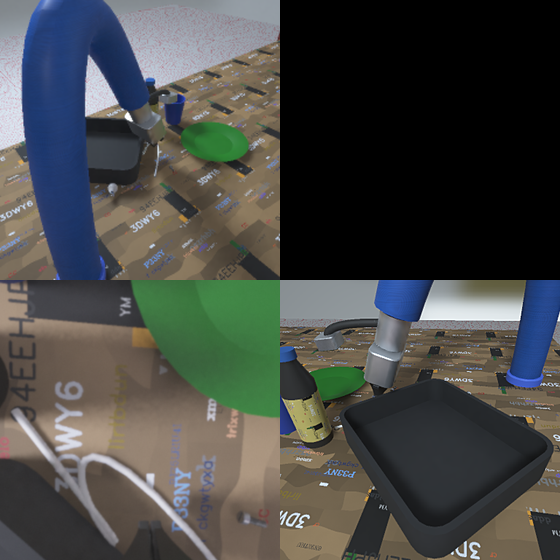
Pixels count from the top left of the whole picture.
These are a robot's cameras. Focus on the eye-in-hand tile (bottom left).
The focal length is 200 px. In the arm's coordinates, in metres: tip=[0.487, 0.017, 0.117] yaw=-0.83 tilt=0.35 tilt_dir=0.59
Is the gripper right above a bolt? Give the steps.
Bolt: at (247, 519)
Where the gripper would land: (142, 504)
Gap right in the picture ≈ 0.076 m
Gap up in the picture ≈ -0.011 m
Picture right, in the arm's axes = (cos(yaw), sin(yaw)) = (cos(-0.83), sin(-0.83)) = (0.675, -0.738)
Picture up, in the arm's axes = (-sin(yaw), cos(yaw)) = (0.738, 0.675)
Move = gap right × picture right + gap up × picture up = 0.076 × (0.675, -0.738) + (-0.011) × (0.738, 0.675) = (0.043, -0.064) m
Goal = tip + move = (0.487, 0.017) + (0.043, -0.064) = (0.530, -0.047) m
Length of the move = √(0.043² + (-0.064)²) = 0.077 m
Lined up (within 0.02 m)? 0.077 ≥ 0.02, so no
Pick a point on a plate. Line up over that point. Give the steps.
Plate: at (266, 289)
Where the gripper would land: (142, 504)
Gap right in the picture ≈ 0.083 m
Gap up in the picture ≈ 0.149 m
Picture right, in the arm's axes = (cos(yaw), sin(yaw)) = (cos(-0.83), sin(-0.83)) = (0.675, -0.738)
Picture up, in the arm's axes = (-sin(yaw), cos(yaw)) = (0.738, 0.675)
Move = gap right × picture right + gap up × picture up = 0.083 × (0.675, -0.738) + 0.149 × (0.738, 0.675) = (0.166, 0.039) m
Goal = tip + move = (0.487, 0.017) + (0.166, 0.039) = (0.653, 0.056) m
Length of the move = √(0.166² + 0.039²) = 0.171 m
Already lined up (within 0.02 m)? 0.171 ≥ 0.02, so no
